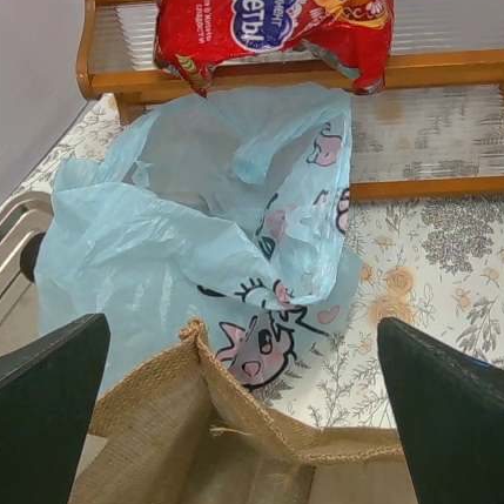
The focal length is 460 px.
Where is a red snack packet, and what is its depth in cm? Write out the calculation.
Pixel: (266, 20)
Edge pixels: (154, 40), (391, 40)
Size in the image = 391 - 154 = 237 px
Actual size ≈ 19.2 cm
Distance = focal length × actual size / size in the image = 460 × 19.2 / 237 = 37.3 cm
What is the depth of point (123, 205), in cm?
31.5
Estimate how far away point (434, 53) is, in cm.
41.2
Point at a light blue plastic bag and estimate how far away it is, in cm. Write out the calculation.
Pixel: (196, 221)
Edge pixels: (40, 249), (346, 232)
Size in the image = √((346 - 40)² + (249 - 232)²) = 306 px
Actual size ≈ 23.0 cm
Distance = focal length × actual size / size in the image = 460 × 23.0 / 306 = 34.6 cm
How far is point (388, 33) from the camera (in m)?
0.361
